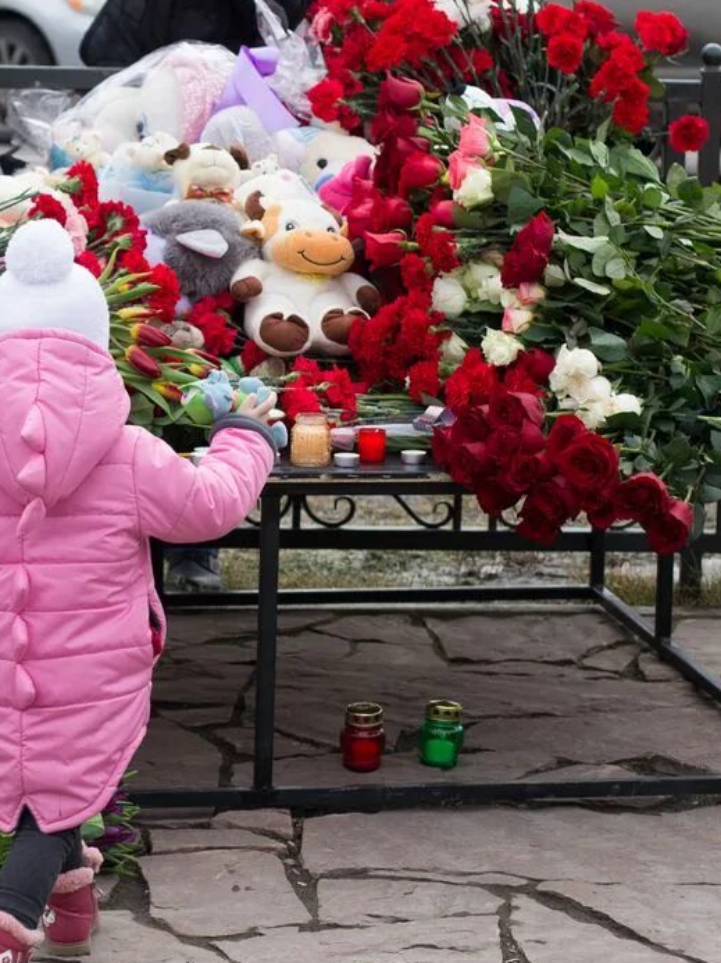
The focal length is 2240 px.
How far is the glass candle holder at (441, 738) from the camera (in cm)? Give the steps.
Edges: (444, 699), (438, 768)
Actual size ≈ 15.1 cm
Size in the image = √((444 − 438)² + (768 − 699)²) = 69 px
Depth = focal length × actual size / size in the image = 2240 × 15.1 / 69 = 490.2 cm
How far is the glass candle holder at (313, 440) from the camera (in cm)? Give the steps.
Edges: (310, 413), (310, 468)
Actual size ≈ 11.0 cm
Size in the image = 468 − 413 = 55 px
Depth = focal length × actual size / size in the image = 2240 × 11.0 / 55 = 448.0 cm
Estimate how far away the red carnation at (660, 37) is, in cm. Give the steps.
Edges: (636, 34), (689, 34)
Actual size ≈ 12.5 cm
Size in the image = 689 − 636 = 53 px
Depth = focal length × actual size / size in the image = 2240 × 12.5 / 53 = 528.3 cm
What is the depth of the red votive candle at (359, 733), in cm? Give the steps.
Edges: (362, 701), (362, 772)
Actual size ≈ 15.2 cm
Size in the image = 772 − 701 = 71 px
Depth = focal length × actual size / size in the image = 2240 × 15.2 / 71 = 479.5 cm
